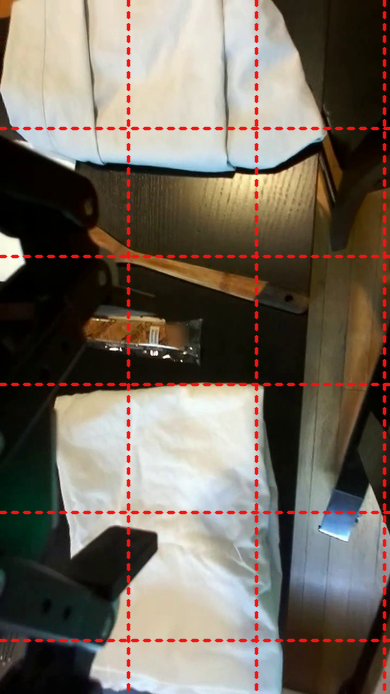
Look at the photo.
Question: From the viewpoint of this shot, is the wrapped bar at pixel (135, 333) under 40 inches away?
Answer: Yes

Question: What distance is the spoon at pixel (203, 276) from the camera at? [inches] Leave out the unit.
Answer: 16.8

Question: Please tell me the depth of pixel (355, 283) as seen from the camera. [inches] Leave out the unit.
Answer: 45.8

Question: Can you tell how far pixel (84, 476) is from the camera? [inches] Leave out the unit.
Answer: 17.8

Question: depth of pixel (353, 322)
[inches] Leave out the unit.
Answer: 46.1

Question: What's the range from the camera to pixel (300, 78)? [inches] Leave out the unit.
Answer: 14.5

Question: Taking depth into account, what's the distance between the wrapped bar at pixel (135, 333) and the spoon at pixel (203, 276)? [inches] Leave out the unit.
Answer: 3.8

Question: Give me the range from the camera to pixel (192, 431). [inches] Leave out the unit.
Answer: 17.0

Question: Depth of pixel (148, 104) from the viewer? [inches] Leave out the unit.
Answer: 16.0

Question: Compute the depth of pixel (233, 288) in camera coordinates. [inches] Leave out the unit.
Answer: 16.5

